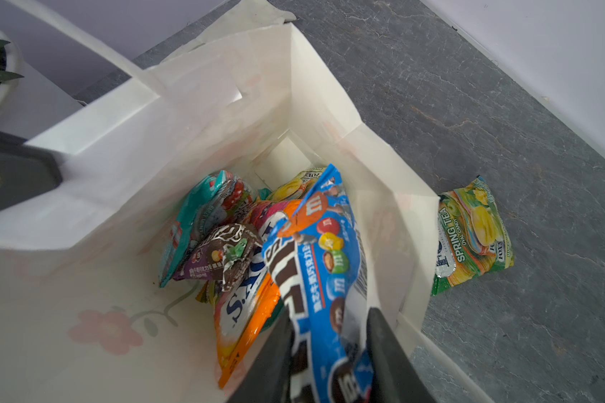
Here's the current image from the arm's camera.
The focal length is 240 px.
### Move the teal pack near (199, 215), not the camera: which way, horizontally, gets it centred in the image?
Right.

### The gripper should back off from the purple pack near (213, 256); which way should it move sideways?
Right.

